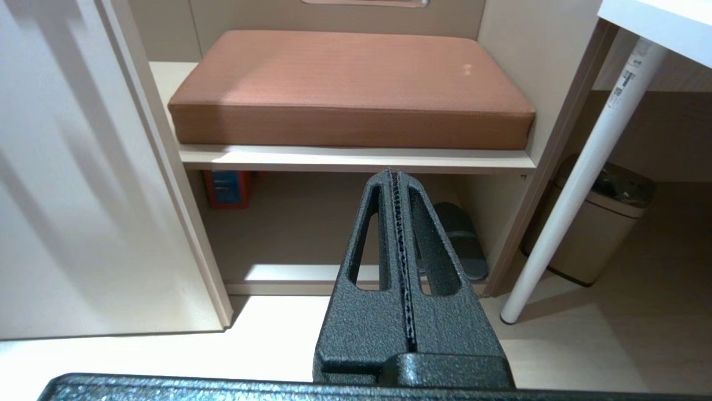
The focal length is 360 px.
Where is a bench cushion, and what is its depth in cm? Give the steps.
Location: (351, 84)
Endpoints: (179, 86), (520, 93)
Size in pixels = √((520 − 179)² + (93 − 86)²) = 341 px
Real size ≈ 68.1 cm
Distance = focal length × real size / size in pixels = 360 × 68.1 / 341 = 71.9 cm
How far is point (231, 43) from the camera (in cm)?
88.7
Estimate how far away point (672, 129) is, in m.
1.272
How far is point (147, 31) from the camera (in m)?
0.992
